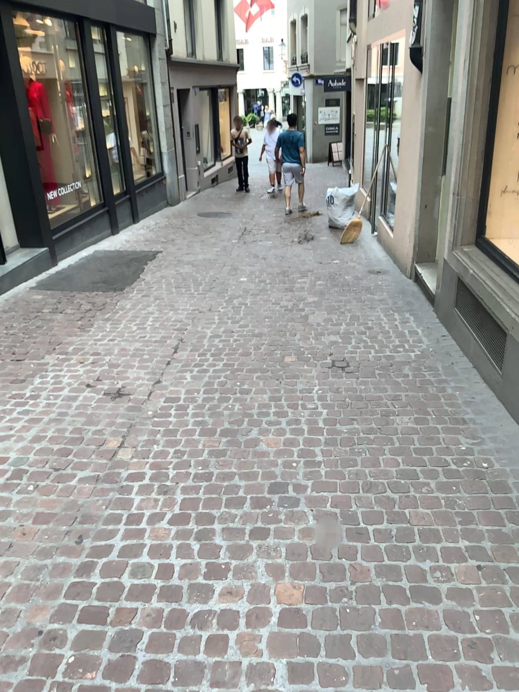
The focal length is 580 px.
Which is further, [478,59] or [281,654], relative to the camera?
[478,59]

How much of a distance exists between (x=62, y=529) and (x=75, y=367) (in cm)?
185

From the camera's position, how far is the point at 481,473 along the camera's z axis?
2.67 meters

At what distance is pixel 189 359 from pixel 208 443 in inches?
48.4

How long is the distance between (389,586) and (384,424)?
122cm

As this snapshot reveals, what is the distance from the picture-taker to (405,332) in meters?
4.57

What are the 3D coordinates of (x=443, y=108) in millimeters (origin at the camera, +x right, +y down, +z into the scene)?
(1408, -1753, 4406)

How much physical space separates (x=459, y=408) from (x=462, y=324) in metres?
0.77

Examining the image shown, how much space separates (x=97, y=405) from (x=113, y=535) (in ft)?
4.21

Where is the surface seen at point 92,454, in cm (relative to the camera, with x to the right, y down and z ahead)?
(-87, 61, 303)

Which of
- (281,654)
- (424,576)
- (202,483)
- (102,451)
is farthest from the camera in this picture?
(102,451)

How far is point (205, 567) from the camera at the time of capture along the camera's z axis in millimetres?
2209

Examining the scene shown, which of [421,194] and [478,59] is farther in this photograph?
[421,194]

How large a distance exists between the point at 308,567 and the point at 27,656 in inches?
39.4

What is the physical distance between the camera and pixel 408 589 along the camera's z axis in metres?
2.05

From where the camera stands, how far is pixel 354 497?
2.57 meters

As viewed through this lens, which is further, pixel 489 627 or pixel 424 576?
pixel 424 576

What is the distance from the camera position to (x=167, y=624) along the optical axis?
196 cm

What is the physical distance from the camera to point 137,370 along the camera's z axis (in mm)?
4070

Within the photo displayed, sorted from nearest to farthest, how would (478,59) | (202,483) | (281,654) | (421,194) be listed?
(281,654), (202,483), (478,59), (421,194)

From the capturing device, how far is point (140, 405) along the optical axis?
3.56 m

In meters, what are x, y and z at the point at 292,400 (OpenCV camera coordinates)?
(0.21, 0.38, 3.55)

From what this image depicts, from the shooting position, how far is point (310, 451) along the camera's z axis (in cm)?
297
